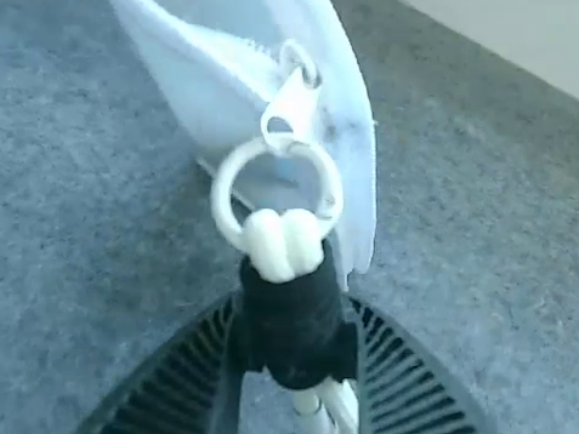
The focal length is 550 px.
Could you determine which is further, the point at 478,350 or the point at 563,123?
the point at 563,123

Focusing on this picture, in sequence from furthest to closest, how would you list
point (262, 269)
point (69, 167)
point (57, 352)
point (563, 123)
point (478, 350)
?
point (563, 123) > point (69, 167) > point (478, 350) > point (57, 352) > point (262, 269)

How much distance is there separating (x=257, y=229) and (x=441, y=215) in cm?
25.7

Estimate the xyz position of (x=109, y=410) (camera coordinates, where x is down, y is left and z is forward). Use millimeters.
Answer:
(30, 28, 89)

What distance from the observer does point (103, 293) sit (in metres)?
0.27

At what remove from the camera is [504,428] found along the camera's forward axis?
0.26m

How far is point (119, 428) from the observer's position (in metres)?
0.09

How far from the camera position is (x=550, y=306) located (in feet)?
1.01

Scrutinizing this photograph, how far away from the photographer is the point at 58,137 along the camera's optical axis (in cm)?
33.0

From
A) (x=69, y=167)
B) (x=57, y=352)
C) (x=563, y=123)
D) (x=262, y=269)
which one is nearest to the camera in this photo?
(x=262, y=269)

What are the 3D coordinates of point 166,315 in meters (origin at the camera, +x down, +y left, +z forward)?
(0.046, 0.057, 0.264)

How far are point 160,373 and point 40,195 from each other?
0.761 ft

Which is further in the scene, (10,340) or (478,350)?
(478,350)

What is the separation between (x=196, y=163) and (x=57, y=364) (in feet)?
0.45

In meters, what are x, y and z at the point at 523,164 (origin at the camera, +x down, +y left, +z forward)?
(-0.038, -0.171, 0.388)

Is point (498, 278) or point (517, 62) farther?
point (517, 62)

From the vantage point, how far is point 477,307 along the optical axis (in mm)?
298

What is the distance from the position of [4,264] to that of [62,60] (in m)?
0.17

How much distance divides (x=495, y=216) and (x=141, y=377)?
0.30 metres

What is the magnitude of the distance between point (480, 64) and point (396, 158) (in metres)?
0.17

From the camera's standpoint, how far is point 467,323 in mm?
290

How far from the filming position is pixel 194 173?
1.071 ft

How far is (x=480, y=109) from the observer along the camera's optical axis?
423 millimetres
